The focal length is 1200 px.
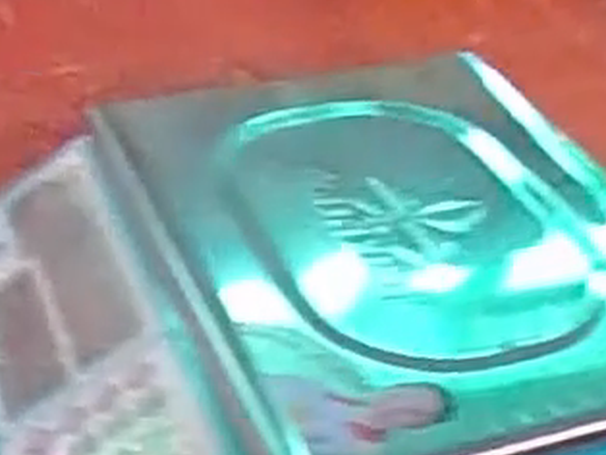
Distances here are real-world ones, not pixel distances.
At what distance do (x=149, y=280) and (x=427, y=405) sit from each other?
0.492ft

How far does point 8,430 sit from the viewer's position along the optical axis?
52.3 centimetres

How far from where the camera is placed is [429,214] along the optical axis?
1.872ft

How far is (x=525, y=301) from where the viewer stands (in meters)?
0.562

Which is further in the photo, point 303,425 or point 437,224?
point 437,224

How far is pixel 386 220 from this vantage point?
57.1cm

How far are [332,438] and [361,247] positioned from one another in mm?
146

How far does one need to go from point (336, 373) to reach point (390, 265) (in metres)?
0.112

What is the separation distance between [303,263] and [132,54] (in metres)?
0.429

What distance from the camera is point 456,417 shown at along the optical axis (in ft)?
1.499

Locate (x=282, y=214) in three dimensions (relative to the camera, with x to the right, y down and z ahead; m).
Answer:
(-0.010, -0.006, 0.585)

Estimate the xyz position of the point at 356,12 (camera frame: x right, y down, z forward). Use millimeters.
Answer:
(49, -198, 1117)

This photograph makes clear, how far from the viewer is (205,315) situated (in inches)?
19.85

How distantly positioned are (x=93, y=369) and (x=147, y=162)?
0.128 metres

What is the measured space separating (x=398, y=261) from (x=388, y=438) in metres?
0.144

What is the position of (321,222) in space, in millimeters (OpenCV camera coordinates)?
(9, -2, 576)

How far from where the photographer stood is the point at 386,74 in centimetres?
67.4

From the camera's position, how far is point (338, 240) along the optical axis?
57.3 centimetres

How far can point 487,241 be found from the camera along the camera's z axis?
0.565m
